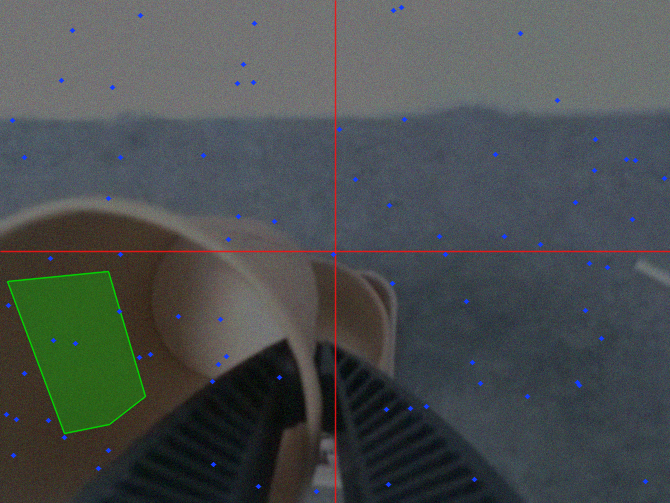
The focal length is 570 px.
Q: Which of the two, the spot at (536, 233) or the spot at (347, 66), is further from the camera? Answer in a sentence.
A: Between the spot at (347, 66) and the spot at (536, 233), the one that lies farther from the camera is the spot at (347, 66).
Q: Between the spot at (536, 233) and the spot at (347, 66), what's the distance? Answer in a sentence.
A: The distance of the spot at (536, 233) from the spot at (347, 66) is about 22.1 centimetres.
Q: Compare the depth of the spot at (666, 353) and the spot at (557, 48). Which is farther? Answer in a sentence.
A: Comparing the spot at (666, 353) with the spot at (557, 48), the object at greater depth is the spot at (557, 48).
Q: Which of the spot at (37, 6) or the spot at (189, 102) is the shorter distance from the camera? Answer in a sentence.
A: When the spot at (37, 6) and the spot at (189, 102) are compared by distance to the camera, the closer is the spot at (37, 6).
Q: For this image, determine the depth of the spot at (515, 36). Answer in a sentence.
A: The picture puts the spot at (515, 36) at a depth of 47.2 centimetres.
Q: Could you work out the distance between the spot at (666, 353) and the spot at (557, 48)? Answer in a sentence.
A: The Euclidean distance from the spot at (666, 353) to the spot at (557, 48) measures 26.2 centimetres.
